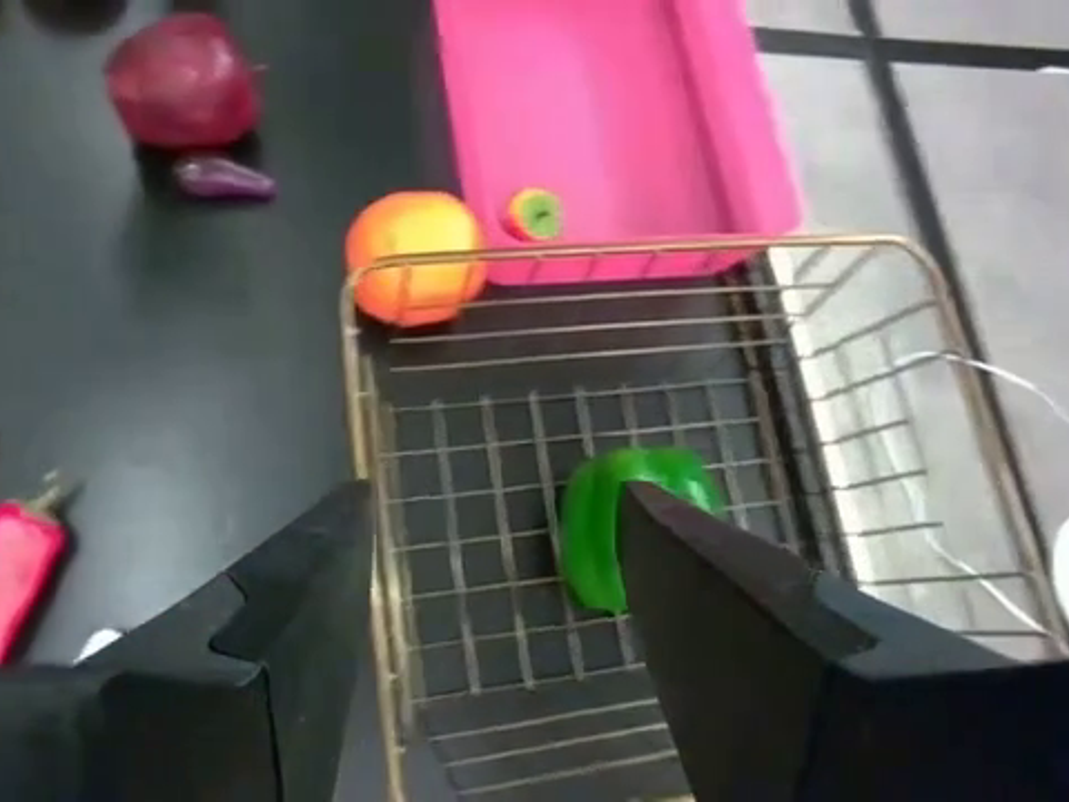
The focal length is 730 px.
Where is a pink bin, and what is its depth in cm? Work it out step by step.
Position in the image: (609, 103)
Edge pixels: (454, 124), (772, 115)
Size in the image = √((772 - 454)² + (124 - 115)²) = 318 px
Real size ≈ 19.3 cm
Depth = focal length × real size / size in the image = 730 × 19.3 / 318 = 44.3 cm
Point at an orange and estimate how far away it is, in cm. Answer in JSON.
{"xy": [410, 221], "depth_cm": 36.5}
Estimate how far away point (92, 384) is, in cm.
38.0
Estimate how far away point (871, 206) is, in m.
1.566
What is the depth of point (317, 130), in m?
0.448
